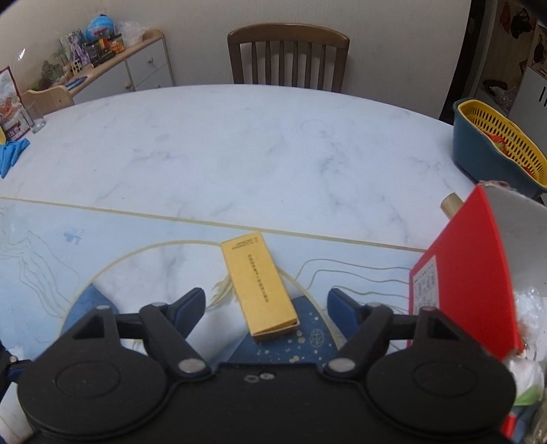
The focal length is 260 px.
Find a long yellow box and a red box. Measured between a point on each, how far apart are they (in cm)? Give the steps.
Long yellow box: at (259, 286), depth ≈ 15.9 cm
Red box: at (468, 280), depth ≈ 10.3 cm
Offset in the image plane ≈ 11.3 cm
Depth offset = 15.9 − 10.3 = 5.6 cm
Total distance = √(offset in the image plane² + depth offset²) = √(11.3² + 5.6²) = 12.6 cm
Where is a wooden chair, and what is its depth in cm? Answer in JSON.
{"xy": [289, 32], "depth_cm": 72.3}
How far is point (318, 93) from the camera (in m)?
0.374
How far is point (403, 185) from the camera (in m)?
0.252
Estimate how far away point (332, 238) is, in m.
0.216
